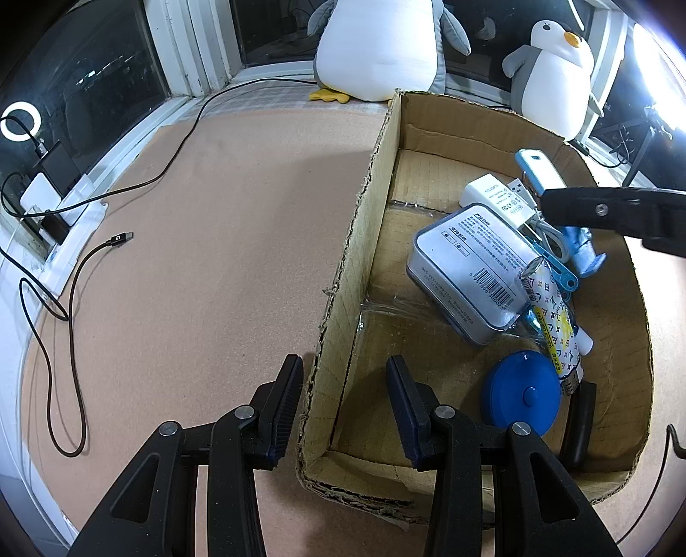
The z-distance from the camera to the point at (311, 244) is 17.2cm.
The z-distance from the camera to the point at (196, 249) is 17.5cm.
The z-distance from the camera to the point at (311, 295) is 15.5cm.
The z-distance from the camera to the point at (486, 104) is 30.6cm.
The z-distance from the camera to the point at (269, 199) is 19.3cm.
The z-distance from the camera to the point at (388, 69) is 22.7cm.
